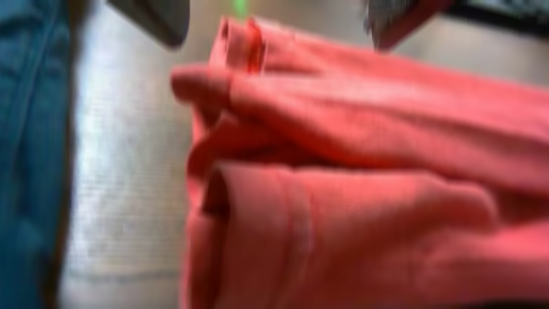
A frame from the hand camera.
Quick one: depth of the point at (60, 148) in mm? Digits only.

103

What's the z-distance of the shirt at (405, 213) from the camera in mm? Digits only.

93

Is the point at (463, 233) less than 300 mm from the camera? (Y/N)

Y

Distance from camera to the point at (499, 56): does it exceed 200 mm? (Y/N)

Y

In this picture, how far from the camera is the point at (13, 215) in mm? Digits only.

78

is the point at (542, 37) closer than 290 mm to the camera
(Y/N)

N

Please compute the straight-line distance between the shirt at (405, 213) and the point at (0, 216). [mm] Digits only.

96

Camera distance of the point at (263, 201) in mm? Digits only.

77

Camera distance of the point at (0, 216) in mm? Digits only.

75

